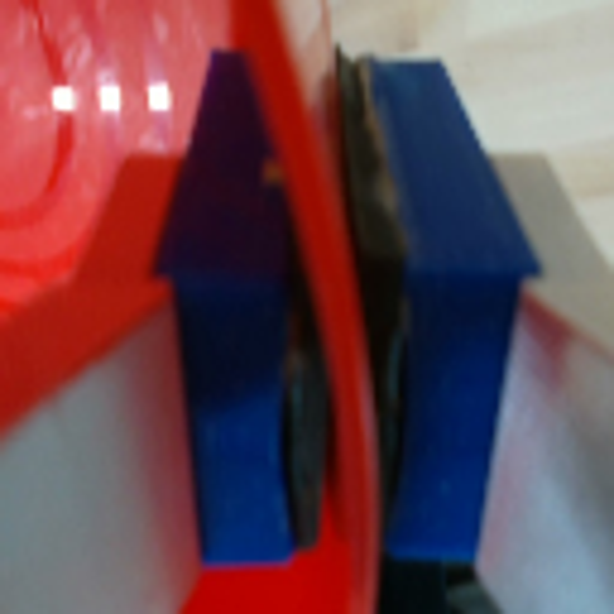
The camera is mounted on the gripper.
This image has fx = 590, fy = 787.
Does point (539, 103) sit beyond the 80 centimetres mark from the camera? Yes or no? No.
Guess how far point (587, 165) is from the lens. Approx. 43.6 centimetres.
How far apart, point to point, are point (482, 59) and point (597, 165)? Approx. 11.0 centimetres.
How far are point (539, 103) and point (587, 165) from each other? Approx. 5.6 centimetres.
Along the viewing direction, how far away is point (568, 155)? Approx. 43.4 centimetres.
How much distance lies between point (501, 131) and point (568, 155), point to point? Approx. 5.3 centimetres.
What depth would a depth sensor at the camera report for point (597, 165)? Approx. 43.6 centimetres.
